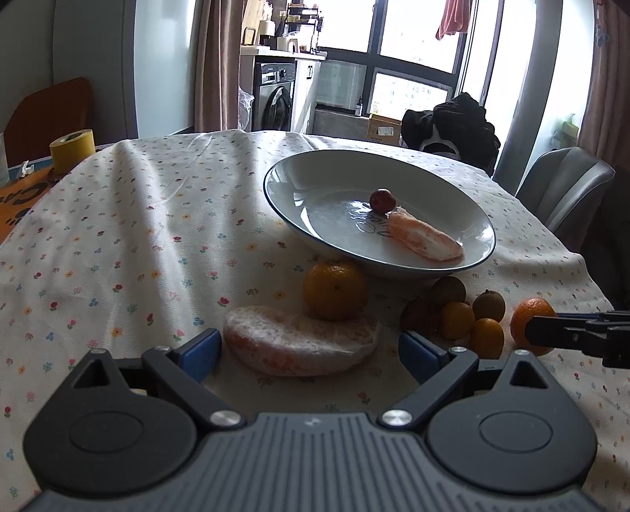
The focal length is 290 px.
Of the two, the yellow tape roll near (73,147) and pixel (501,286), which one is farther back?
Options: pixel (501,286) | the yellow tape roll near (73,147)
the yellow tape roll near (73,147)
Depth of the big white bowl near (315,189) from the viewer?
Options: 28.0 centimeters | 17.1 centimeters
28.0 centimeters
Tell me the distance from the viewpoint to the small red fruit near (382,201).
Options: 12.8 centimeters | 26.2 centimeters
26.2 centimeters
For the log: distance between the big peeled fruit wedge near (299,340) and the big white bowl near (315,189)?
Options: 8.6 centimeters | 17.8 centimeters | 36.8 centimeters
17.8 centimeters
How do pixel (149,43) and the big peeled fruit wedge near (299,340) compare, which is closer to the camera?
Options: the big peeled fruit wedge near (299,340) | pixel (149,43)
the big peeled fruit wedge near (299,340)
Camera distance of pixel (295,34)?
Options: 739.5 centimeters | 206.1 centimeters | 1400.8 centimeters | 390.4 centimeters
206.1 centimeters
